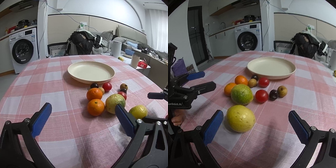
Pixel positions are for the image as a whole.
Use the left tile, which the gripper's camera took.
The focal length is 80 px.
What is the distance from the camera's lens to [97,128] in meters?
0.174

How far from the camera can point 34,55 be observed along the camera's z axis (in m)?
1.433

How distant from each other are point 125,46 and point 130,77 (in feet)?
5.975

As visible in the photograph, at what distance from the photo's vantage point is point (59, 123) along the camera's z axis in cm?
18.0

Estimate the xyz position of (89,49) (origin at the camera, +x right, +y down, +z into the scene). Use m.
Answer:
(0.105, -0.667, 1.442)

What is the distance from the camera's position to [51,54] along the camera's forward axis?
2.031m

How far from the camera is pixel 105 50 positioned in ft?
5.392

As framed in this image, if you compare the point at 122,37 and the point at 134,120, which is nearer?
the point at 134,120

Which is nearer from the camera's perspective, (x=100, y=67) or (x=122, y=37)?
(x=100, y=67)

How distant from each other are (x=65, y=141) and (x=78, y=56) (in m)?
0.674

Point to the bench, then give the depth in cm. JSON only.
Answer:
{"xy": [46, 90], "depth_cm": 28.6}

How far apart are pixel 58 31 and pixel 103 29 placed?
1.320 metres

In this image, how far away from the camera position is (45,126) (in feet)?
0.540

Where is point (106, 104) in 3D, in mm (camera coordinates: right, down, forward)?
(58, 53, 197)

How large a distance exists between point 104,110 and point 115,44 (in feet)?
3.716

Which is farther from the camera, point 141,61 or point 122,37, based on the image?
point 122,37

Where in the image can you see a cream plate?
(72, 72)

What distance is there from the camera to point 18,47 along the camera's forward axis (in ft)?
3.682

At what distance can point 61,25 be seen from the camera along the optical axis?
1.578 meters
